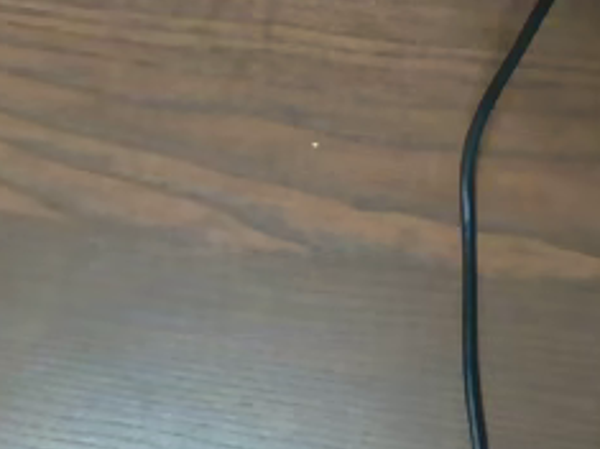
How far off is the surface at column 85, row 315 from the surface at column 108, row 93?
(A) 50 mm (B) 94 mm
B

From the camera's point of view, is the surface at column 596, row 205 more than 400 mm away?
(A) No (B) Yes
A

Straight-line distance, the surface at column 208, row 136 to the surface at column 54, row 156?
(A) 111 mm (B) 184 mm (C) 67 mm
C

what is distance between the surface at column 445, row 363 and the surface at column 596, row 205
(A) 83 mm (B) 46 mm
A

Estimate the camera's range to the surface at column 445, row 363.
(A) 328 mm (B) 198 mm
A

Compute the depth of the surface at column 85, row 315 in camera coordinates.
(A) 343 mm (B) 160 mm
A

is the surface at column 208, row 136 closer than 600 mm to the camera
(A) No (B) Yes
B

